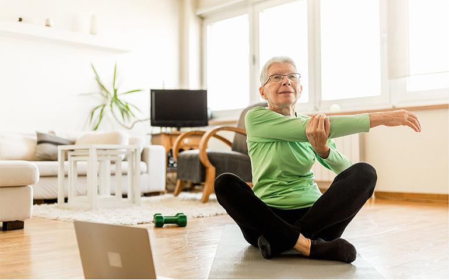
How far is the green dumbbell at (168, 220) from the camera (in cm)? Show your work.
Edges: (153, 220), (187, 219)
True span ≈ 19.0 cm
Span in the image = sqrt((187 - 153)^2 + (220 - 219)^2) = 34 px
Focal length ≈ 500 px
Distance from the camera = focal length * true span / span in the image = 500 * 19.0 / 34 = 279.4 cm
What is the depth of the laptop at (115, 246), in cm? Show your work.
Edges: (78, 250), (152, 250)
True span ≈ 16.3 cm
Span in the image = 152 - 78 = 74 px
Distance from the camera = focal length * true span / span in the image = 500 * 16.3 / 74 = 110.1 cm
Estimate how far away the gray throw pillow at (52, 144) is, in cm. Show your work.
Edges: (36, 143), (74, 143)
True span ≈ 34.0 cm
Span in the image = 74 - 36 = 38 px
Distance from the camera = focal length * true span / span in the image = 500 * 34.0 / 38 = 447.4 cm
